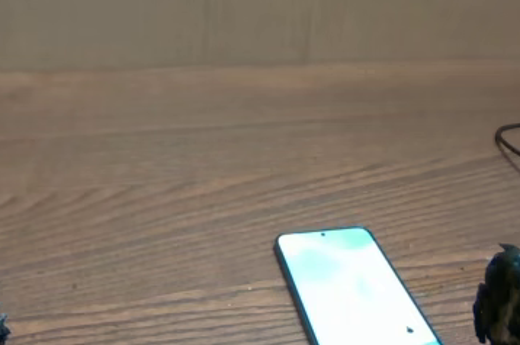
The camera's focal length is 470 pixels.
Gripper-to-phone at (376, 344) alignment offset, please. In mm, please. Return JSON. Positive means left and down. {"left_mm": -90, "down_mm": 165}
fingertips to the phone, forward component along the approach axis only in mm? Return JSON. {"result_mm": 120}
